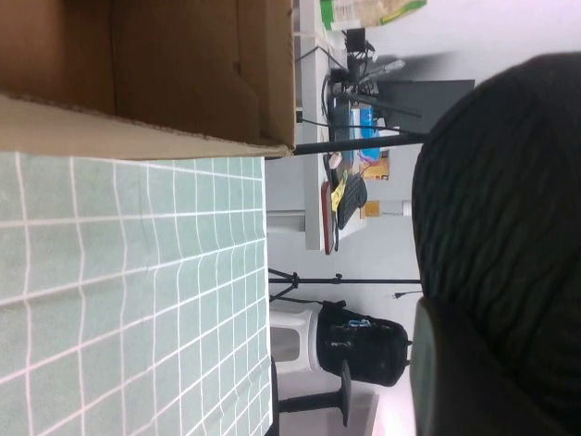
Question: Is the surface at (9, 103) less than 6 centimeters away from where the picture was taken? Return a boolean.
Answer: false

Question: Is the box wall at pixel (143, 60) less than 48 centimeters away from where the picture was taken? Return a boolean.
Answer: true

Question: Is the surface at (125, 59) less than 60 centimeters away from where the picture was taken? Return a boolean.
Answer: true

